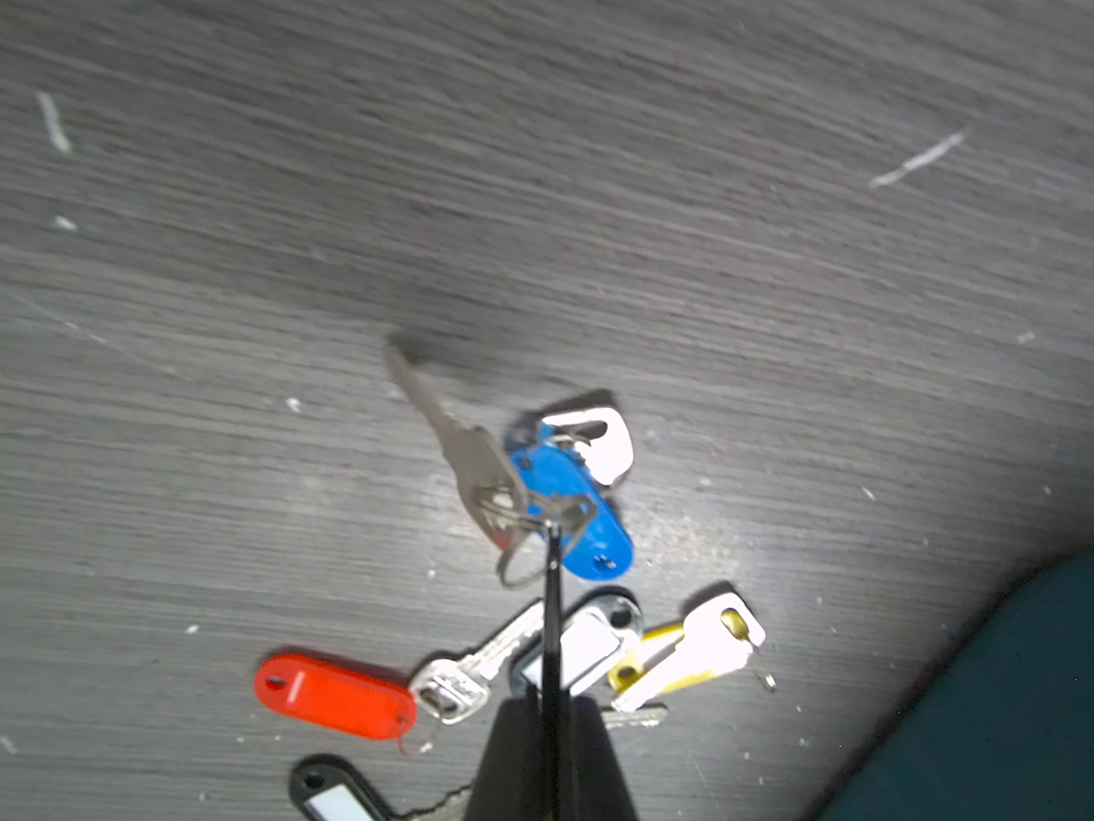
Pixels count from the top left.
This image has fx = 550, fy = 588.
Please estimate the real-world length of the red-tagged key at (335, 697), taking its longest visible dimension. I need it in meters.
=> 0.049
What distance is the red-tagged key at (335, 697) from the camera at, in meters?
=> 0.164
